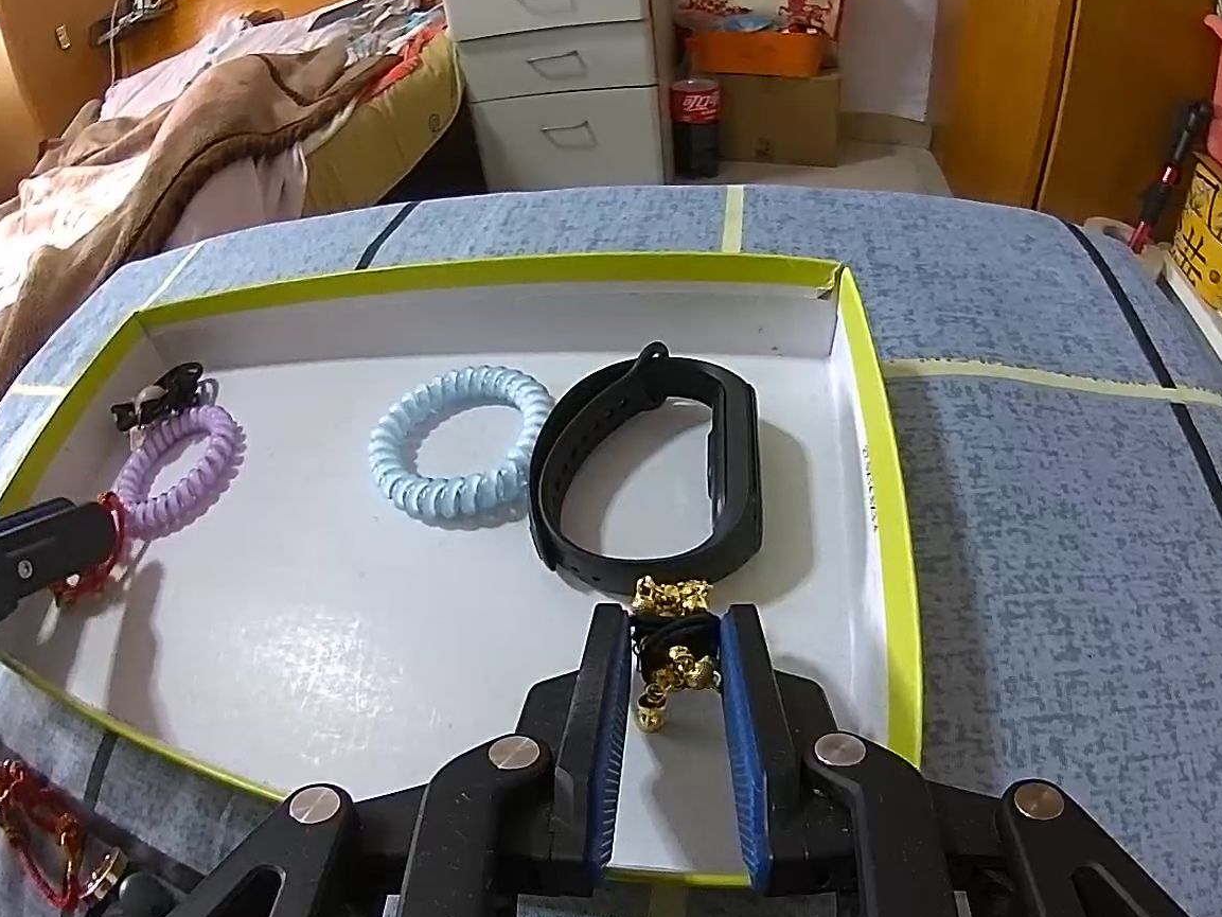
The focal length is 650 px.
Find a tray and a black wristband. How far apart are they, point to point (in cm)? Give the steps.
Tray: at (305, 633), depth ≈ 13.8 cm
Black wristband: at (600, 404), depth ≈ 16.0 cm
Difference across the image ≈ 9.1 cm
Depth difference = 16.0 − 13.8 = 2.2 cm
Total distance = √(difference across the image² + depth difference²) = √(9.1² + 2.2²) = 9.4 cm
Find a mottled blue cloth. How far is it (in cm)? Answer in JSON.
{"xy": [1095, 642], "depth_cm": 12.3}
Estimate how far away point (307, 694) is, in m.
0.13
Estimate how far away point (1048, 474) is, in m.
0.15
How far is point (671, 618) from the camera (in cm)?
12.1
